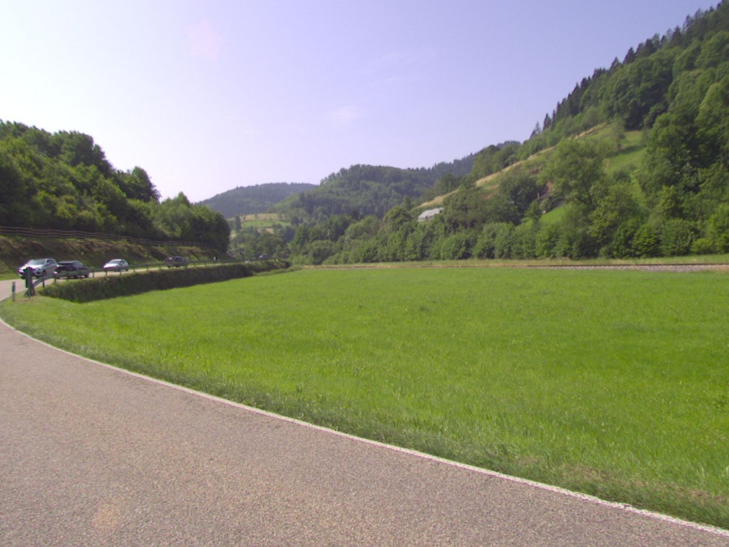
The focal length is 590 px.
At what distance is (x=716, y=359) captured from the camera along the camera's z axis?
1432 centimetres

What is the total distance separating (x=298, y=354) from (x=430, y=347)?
4.30 metres

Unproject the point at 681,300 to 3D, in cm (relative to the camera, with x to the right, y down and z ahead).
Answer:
(1457, 120, 2646)

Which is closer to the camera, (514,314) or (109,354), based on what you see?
(109,354)

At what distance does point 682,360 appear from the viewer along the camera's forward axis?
569 inches

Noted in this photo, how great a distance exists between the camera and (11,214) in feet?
226

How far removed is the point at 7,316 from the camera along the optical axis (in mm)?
18908

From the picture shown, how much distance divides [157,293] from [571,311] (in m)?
48.2

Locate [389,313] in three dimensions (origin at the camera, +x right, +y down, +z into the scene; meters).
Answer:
(1.31, 1.93, 29.63)

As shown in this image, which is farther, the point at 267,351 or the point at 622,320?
the point at 622,320

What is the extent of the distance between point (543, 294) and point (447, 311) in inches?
332

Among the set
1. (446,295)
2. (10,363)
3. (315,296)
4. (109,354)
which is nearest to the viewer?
(10,363)

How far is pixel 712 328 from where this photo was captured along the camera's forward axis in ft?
61.4

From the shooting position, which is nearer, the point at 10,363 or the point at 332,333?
the point at 10,363

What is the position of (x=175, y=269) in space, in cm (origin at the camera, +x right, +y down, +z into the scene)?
(-2521, -51, 7900)

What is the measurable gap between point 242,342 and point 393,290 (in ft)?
92.0

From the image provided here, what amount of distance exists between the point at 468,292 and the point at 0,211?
183 ft

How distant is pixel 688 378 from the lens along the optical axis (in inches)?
470

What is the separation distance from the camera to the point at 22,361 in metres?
10.0

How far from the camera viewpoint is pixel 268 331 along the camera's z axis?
2500 cm

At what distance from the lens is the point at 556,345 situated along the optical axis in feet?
58.6

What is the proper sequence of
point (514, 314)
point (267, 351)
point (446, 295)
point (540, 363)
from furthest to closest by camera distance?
1. point (446, 295)
2. point (514, 314)
3. point (267, 351)
4. point (540, 363)

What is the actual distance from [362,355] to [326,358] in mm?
1186
